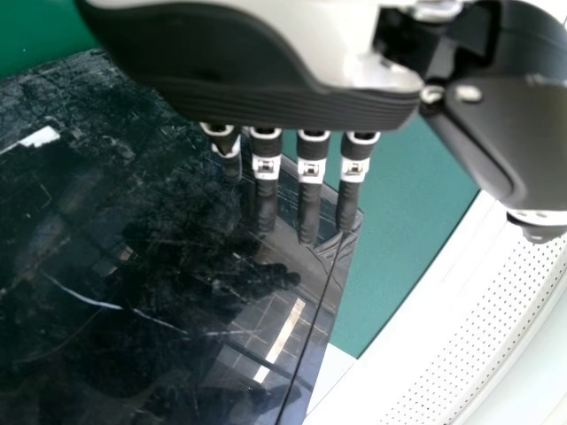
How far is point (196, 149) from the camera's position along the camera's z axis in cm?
25.4
